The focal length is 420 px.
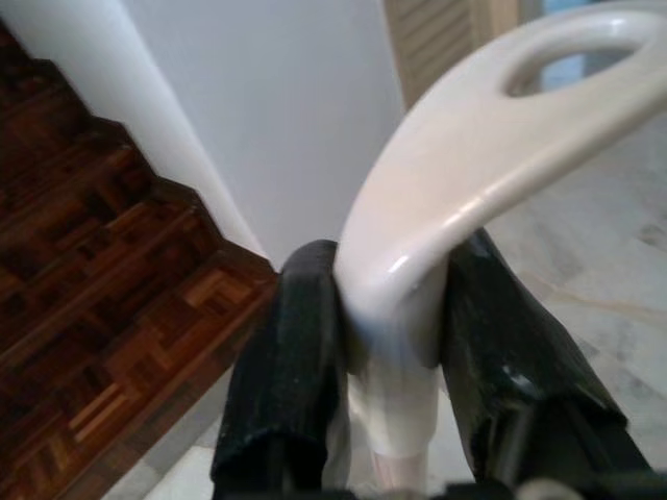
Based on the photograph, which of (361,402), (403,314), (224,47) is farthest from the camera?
(224,47)

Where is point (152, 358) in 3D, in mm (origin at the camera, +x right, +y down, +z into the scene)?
(-401, 259, 931)

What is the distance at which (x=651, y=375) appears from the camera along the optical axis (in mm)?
773

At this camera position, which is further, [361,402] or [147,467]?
[147,467]

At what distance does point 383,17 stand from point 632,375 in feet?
3.034

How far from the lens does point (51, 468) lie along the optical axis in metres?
0.817

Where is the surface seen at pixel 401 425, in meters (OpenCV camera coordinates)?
(0.016, 0.042, 0.096)

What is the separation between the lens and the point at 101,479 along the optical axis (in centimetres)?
82.1

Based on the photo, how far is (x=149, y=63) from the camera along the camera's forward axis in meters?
0.717

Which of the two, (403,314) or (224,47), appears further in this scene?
(224,47)

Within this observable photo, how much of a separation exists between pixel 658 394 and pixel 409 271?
93.7 cm

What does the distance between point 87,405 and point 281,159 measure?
2.203ft

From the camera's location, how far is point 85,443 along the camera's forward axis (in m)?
0.833

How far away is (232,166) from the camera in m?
0.844

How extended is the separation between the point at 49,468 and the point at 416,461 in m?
0.987

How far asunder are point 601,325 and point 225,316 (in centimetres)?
79.9

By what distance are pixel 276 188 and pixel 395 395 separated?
86.0cm

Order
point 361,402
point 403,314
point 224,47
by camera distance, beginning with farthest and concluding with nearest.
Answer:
point 224,47 > point 361,402 > point 403,314

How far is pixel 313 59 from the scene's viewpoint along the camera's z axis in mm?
896

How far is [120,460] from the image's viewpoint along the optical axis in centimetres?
83.6

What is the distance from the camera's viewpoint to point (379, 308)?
2.57 inches

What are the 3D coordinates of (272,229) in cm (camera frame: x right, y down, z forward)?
(-13.6, -2.9, 94.3)
